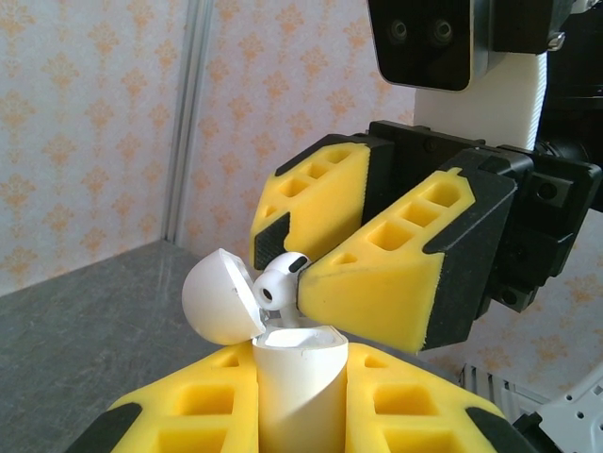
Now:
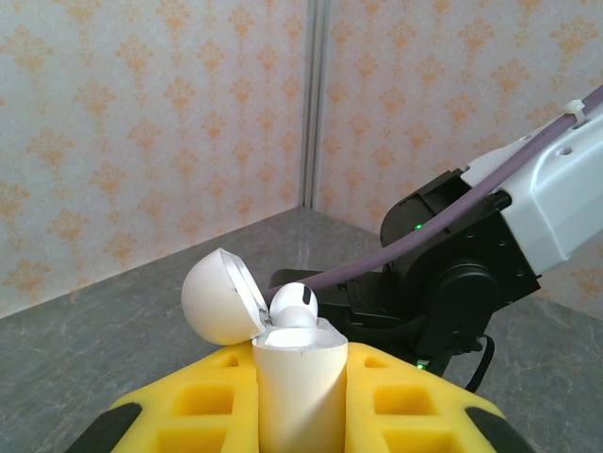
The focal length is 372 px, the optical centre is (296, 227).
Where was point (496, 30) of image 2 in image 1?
[357, 102]
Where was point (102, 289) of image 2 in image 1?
out of view
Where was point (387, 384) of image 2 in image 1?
on the gripper
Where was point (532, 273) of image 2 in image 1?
moved
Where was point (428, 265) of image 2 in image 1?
hidden
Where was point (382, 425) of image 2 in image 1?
on the gripper
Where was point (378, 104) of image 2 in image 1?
[249, 147]
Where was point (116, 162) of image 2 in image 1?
out of view
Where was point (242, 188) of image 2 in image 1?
[93, 220]
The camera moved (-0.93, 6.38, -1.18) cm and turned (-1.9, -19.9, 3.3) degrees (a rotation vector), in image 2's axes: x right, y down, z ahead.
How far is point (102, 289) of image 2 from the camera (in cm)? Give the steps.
Match in image 1: out of view, so can't triangulate
Depth ≈ 59.2 cm
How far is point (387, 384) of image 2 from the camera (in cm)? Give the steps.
Match in image 1: it moves with the camera, so can't triangulate
Depth ≈ 6.9 cm
